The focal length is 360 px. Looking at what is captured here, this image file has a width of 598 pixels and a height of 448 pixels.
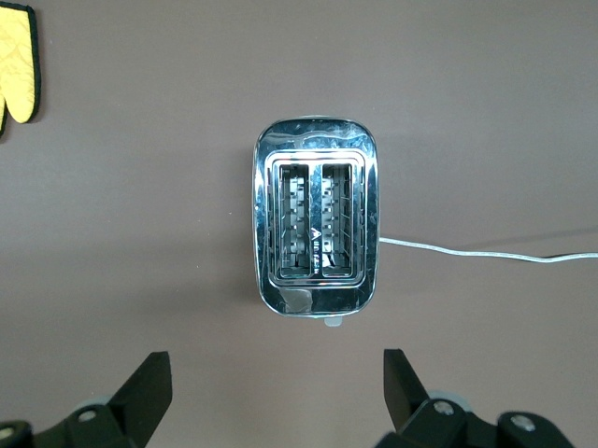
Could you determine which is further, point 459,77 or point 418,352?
point 418,352

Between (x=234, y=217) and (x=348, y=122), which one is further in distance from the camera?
(x=234, y=217)

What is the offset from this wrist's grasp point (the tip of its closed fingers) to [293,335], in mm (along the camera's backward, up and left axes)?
(-477, -135, 2)

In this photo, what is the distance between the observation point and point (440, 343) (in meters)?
0.64

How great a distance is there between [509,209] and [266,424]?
0.58 meters

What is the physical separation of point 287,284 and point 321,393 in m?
0.32

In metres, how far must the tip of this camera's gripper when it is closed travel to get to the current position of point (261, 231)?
0.29

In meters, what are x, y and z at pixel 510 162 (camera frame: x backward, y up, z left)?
(-0.610, 0.107, -0.356)

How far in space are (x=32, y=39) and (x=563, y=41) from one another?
0.86 metres

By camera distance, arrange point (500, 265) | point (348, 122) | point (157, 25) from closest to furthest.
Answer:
1. point (348, 122)
2. point (157, 25)
3. point (500, 265)

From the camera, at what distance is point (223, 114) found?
23.55 inches

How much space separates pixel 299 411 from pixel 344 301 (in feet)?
1.07

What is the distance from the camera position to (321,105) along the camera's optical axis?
0.60m

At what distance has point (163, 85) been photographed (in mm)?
592

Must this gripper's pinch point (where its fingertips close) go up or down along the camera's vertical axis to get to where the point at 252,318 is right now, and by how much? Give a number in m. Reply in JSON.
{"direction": "down", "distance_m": 0.105}

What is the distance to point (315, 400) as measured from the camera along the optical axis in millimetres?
654

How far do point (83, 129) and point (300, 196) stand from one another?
400mm

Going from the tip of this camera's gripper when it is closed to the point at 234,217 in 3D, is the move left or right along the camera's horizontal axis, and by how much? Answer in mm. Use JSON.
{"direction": "left", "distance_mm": 104}

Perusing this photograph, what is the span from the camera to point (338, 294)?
1.471 ft

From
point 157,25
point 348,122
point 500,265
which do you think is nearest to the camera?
point 348,122

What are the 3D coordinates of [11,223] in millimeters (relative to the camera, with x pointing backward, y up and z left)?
(-612, 3, 495)

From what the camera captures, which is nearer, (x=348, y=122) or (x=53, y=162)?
(x=348, y=122)

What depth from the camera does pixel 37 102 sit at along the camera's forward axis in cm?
58.7

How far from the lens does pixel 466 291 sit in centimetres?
63.4

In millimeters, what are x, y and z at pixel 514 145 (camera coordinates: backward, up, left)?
(-607, 136, -361)

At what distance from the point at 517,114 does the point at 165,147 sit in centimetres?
59.2

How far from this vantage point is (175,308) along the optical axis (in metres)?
0.63
